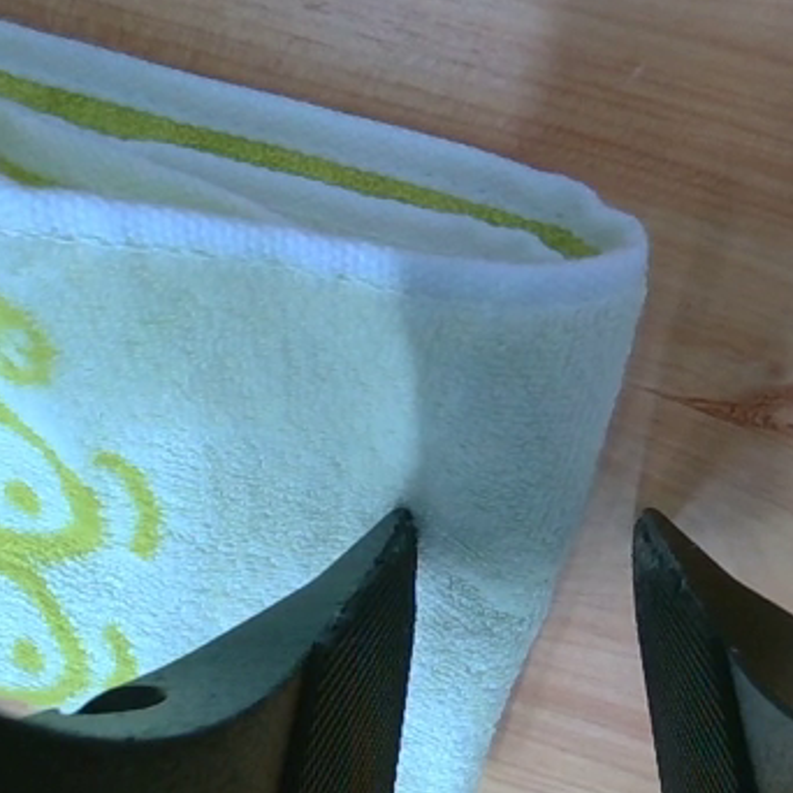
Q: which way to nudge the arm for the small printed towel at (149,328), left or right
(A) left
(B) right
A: A
